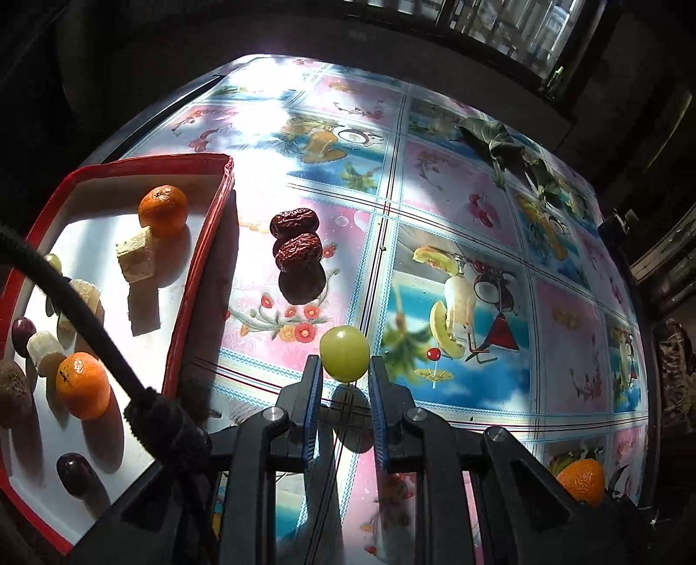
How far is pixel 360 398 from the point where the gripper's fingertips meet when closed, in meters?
0.025

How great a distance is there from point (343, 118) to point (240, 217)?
198 mm

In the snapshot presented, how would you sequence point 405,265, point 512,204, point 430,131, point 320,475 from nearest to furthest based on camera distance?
point 320,475 → point 405,265 → point 512,204 → point 430,131

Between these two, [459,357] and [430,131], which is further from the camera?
[430,131]

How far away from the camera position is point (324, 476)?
0.374 feet

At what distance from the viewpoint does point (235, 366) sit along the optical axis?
0.133m

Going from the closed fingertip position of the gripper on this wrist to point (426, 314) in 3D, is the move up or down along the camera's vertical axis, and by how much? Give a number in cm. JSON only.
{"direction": "up", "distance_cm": 2.1}

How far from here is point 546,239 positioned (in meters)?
0.248

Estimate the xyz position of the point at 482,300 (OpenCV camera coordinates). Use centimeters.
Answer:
(10.3, 0.5, 18.4)

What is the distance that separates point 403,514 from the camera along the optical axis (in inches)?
4.25

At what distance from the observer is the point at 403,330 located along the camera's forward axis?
161mm

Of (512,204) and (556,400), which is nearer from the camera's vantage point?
(556,400)

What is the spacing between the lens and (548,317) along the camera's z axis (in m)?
0.192

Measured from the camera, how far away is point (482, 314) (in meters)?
0.178

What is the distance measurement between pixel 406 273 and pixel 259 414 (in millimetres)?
136

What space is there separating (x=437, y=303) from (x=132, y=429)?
0.580 feet

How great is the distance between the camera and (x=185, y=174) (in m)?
0.172

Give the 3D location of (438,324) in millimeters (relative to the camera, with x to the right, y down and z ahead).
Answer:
(61, 20, 168)

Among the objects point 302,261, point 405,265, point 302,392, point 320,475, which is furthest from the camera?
point 405,265

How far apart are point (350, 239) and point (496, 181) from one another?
23.2 centimetres

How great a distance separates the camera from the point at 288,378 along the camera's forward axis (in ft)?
0.447

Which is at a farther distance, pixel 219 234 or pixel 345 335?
pixel 219 234

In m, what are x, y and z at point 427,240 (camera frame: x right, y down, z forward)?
(0.064, -0.042, 0.200)

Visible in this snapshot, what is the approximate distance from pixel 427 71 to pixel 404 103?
87.1cm

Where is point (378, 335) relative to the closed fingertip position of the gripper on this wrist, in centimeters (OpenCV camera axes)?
(2.0, -1.0, 2.6)

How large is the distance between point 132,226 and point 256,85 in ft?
0.996

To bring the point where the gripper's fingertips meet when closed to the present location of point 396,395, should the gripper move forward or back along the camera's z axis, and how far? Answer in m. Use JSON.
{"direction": "back", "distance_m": 0.037}
